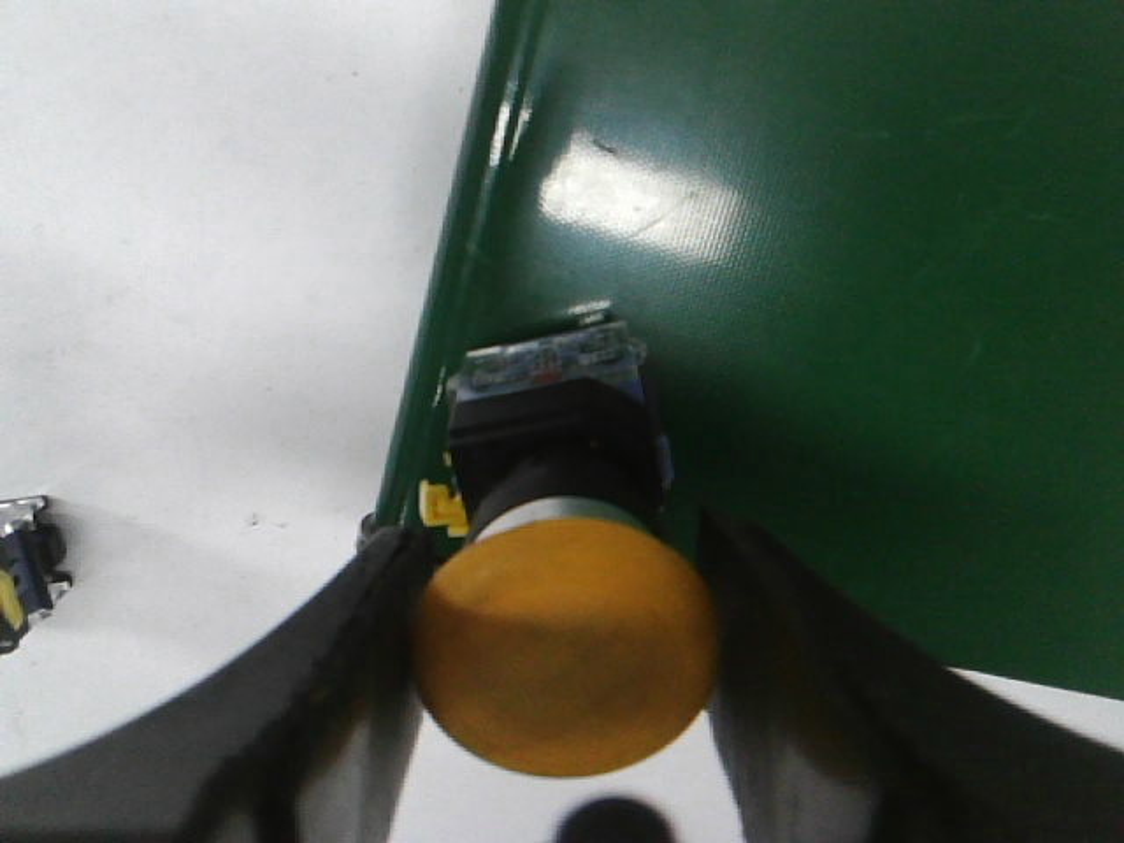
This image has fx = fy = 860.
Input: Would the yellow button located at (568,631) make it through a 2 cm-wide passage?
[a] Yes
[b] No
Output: [b]
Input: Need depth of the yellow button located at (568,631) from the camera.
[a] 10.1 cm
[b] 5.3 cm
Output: [a]
